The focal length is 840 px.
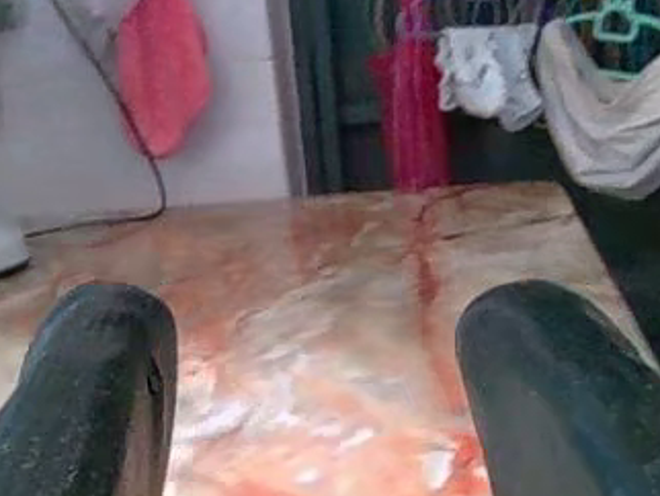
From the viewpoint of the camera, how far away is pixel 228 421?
494 millimetres

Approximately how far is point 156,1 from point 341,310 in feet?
1.736

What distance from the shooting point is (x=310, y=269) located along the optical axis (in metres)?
0.733

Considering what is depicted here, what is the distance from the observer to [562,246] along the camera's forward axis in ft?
2.404

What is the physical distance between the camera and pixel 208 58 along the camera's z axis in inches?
40.60

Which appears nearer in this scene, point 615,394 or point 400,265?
point 615,394

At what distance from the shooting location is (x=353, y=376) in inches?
21.06

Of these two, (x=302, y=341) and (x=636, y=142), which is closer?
(x=302, y=341)

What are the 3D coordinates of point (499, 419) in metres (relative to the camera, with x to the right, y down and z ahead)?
(0.019, 0.019, 0.094)

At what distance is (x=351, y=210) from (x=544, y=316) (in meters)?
0.807

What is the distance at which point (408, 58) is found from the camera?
0.959 metres

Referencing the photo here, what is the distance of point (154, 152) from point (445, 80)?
0.371m

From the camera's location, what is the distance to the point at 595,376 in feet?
0.264

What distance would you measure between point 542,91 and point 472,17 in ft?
0.382

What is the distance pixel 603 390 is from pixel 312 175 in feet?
3.559

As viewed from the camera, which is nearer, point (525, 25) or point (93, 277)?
point (93, 277)

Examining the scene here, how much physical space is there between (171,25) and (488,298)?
3.117 feet

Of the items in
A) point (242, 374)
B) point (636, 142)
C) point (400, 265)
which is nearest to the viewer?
point (242, 374)

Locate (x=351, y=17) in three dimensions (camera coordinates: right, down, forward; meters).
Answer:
(0.025, -0.303, 1.102)

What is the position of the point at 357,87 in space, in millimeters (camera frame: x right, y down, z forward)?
(34, -217, 1128)

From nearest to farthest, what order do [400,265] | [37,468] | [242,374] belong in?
[37,468] → [242,374] → [400,265]

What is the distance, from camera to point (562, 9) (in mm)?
986

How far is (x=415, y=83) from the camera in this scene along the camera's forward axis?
964mm
